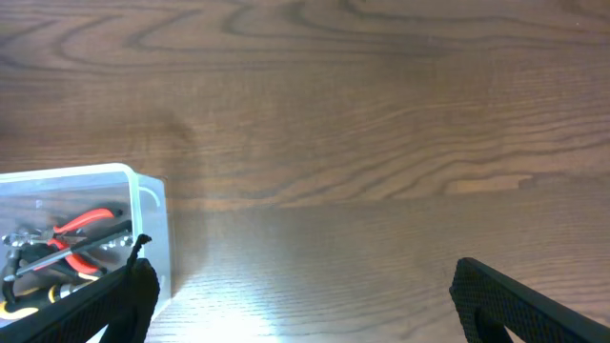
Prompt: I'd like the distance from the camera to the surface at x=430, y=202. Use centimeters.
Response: 41.1

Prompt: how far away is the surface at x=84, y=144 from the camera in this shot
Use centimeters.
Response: 42.3

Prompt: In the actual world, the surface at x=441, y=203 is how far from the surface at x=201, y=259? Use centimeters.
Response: 32.6

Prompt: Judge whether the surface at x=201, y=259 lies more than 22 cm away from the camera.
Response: yes

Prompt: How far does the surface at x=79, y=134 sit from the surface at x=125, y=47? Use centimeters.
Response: 13.9

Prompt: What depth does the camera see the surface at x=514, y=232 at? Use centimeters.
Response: 40.6

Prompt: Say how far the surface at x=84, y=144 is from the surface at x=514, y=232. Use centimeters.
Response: 59.3

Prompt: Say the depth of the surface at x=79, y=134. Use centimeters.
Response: 42.4

